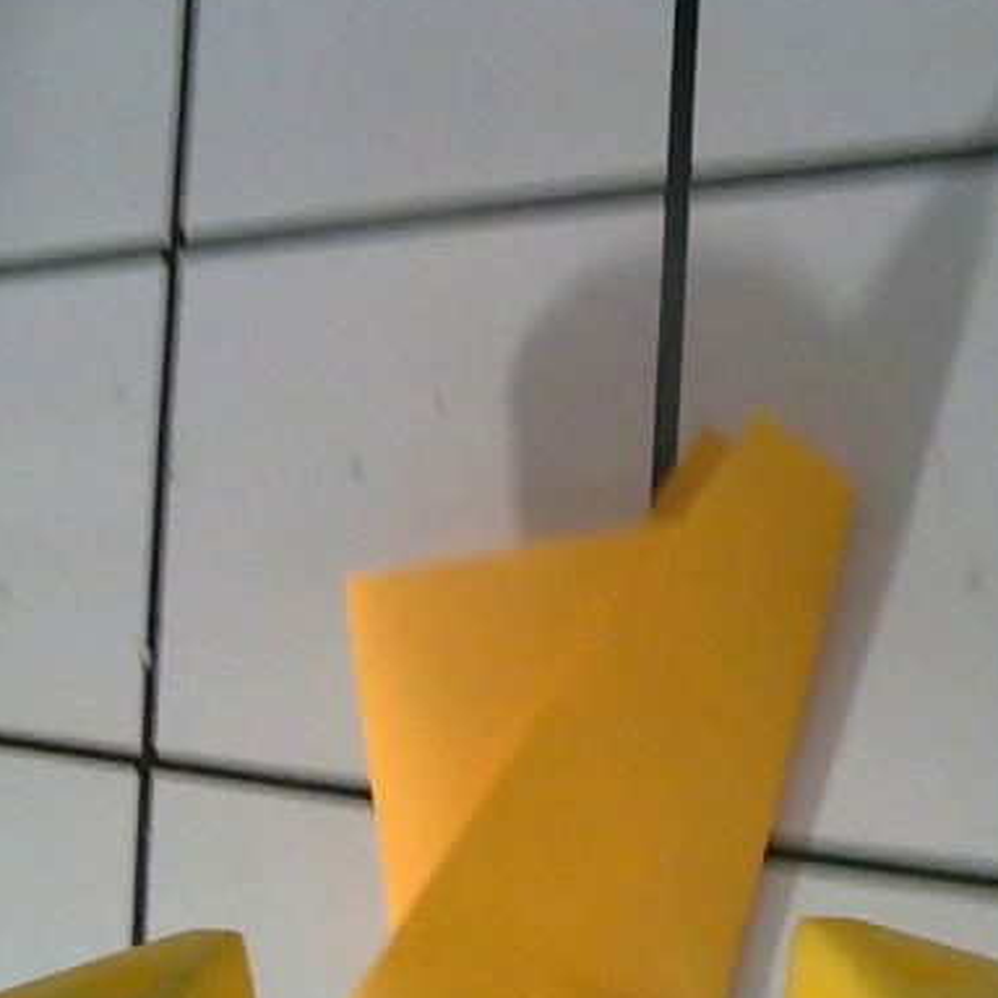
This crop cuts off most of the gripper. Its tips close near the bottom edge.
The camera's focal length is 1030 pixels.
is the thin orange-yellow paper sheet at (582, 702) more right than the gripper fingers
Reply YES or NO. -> YES
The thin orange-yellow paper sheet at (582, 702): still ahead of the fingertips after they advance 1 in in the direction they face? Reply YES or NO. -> YES
